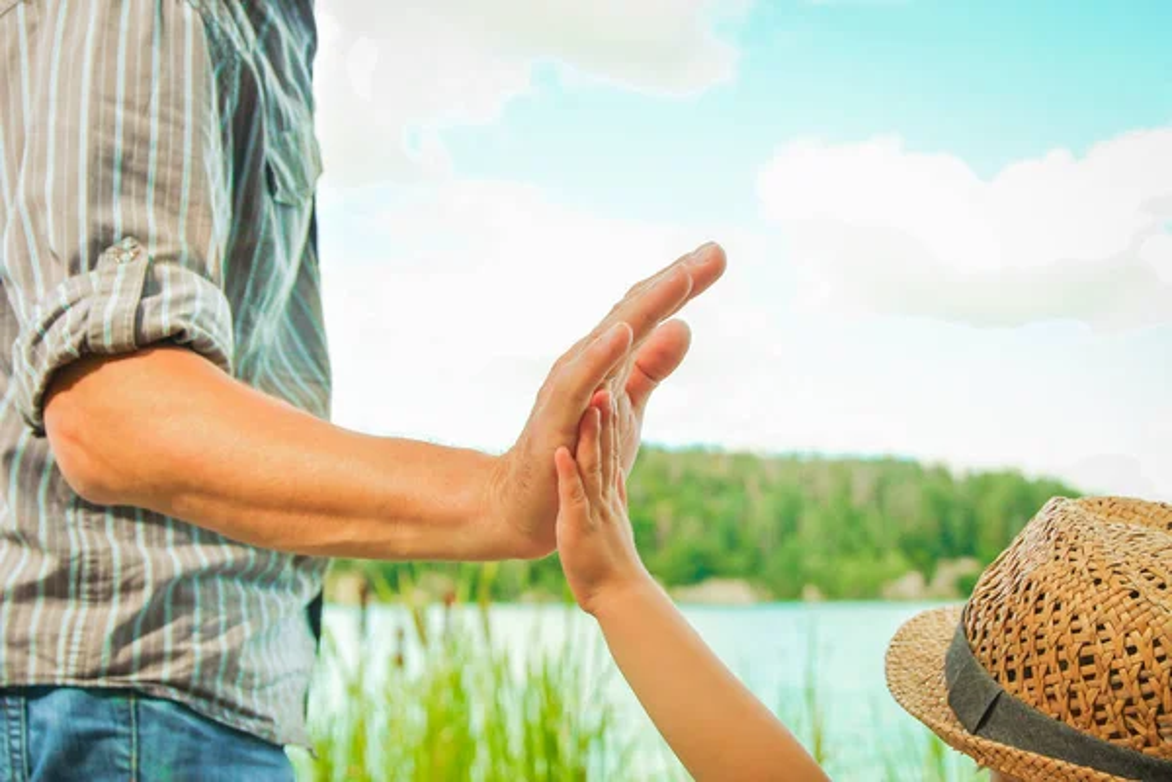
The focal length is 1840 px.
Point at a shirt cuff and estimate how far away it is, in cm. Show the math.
Location: (118, 319)
Edges: (12, 356), (219, 288)
Size in pixels = sqrt((219 - 12)**2 + (356 - 288)**2) = 218 px
True size ~ 13.5 cm
Distance = focal length * true size / size in pixels = 1840 * 13.5 / 218 = 113.9 cm
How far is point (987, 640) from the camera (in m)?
1.357
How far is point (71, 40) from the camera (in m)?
1.203
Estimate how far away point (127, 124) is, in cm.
118.1
